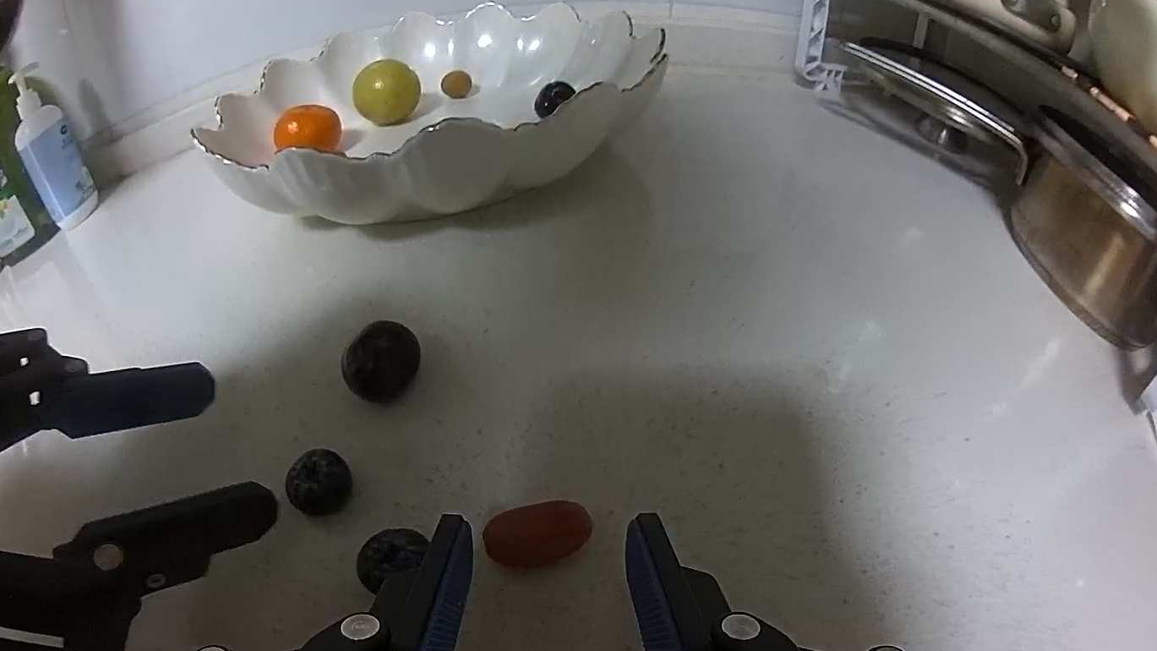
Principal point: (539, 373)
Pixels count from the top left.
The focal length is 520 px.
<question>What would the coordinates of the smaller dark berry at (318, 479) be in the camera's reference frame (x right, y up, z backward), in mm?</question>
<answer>(-70, -28, -147)</answer>
